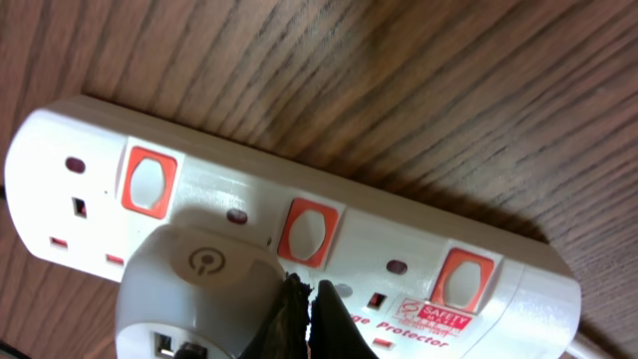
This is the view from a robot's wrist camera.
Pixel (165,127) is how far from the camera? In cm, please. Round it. 11cm
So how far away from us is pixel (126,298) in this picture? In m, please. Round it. 0.08m
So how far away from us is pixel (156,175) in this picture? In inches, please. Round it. 4in
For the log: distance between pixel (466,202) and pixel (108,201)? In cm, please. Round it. 13cm
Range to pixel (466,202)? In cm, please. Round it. 12cm
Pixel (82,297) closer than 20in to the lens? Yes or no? yes
